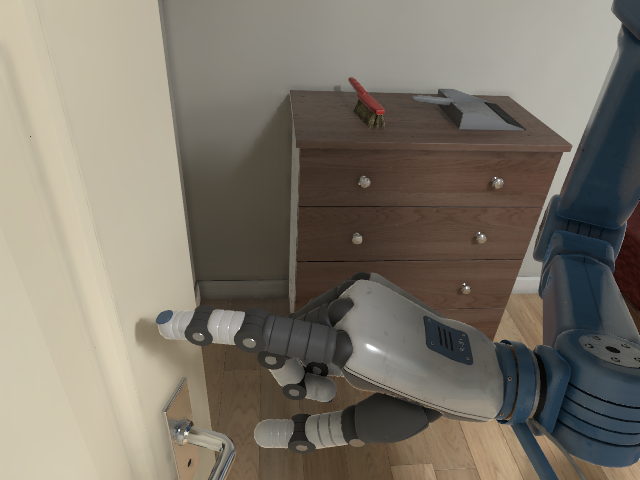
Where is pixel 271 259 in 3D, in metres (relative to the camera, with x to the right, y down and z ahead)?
(-0.211, 0.085, 2.056)

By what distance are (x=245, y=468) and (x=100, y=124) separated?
1.46 m

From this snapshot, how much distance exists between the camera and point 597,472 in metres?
1.55

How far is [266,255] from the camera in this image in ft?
6.70

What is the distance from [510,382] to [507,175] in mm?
1179

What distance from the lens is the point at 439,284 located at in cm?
163.7

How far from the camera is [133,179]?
0.32 meters

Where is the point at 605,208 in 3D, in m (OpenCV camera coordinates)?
(0.387, -0.043, 0.640)

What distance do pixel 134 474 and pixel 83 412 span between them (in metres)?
0.14

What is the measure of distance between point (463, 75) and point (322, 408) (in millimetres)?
1288

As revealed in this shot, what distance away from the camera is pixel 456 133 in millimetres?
1388

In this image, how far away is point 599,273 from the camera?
0.57 m

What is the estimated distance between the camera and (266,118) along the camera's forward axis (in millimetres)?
1697

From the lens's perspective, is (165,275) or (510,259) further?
(510,259)

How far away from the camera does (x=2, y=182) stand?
22.6 cm

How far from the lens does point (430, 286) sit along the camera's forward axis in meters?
1.64

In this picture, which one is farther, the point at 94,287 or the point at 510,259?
the point at 510,259

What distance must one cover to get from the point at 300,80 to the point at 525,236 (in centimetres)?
92.1

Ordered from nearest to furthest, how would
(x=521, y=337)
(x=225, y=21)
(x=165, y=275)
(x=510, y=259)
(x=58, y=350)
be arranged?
(x=58, y=350) → (x=165, y=275) → (x=225, y=21) → (x=510, y=259) → (x=521, y=337)

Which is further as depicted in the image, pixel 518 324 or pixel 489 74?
pixel 518 324

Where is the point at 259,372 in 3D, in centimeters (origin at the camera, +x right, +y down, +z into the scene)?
(-23.2, 50.8, 181.1)

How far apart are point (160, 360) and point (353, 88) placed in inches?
56.39

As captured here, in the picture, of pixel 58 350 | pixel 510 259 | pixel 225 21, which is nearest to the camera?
pixel 58 350
